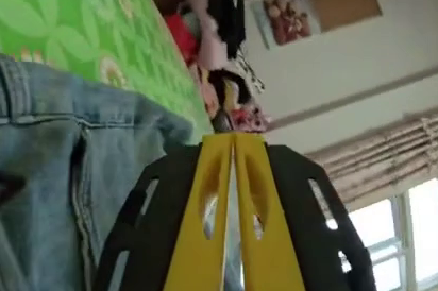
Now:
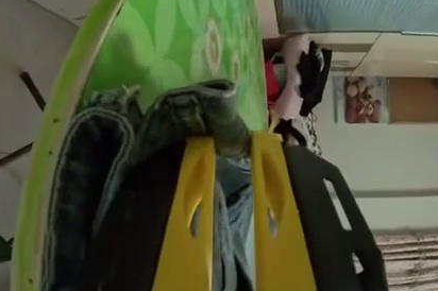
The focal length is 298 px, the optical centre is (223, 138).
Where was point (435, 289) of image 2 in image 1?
[417, 178]
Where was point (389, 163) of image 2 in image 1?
[334, 72]
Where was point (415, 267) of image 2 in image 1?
[391, 164]
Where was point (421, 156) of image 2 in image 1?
[363, 56]
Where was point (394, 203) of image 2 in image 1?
[350, 109]
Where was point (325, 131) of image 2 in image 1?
[260, 61]
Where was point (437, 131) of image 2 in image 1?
[371, 26]
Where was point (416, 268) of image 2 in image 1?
[393, 165]
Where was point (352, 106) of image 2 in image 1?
[279, 27]
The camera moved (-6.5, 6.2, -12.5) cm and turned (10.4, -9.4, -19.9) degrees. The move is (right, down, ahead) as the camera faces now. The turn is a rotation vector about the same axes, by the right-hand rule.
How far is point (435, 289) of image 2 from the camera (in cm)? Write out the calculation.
In image 1: (417, 178)
Lens distortion: too large to triangulate
Estimated depth ≈ 207.2 cm
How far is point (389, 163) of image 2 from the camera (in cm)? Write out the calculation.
In image 1: (334, 72)
Lens distortion: too large to triangulate
Estimated depth ≈ 239.5 cm
